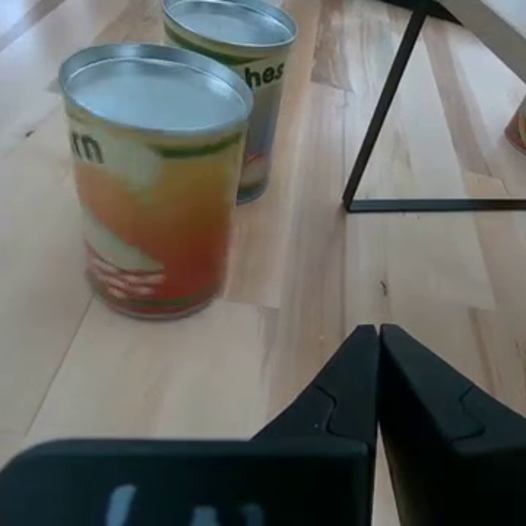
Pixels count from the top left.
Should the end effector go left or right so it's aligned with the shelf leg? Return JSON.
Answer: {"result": "right"}
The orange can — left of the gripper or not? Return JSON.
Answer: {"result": true}
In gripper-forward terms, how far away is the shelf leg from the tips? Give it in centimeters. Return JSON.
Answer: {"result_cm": 17.9}
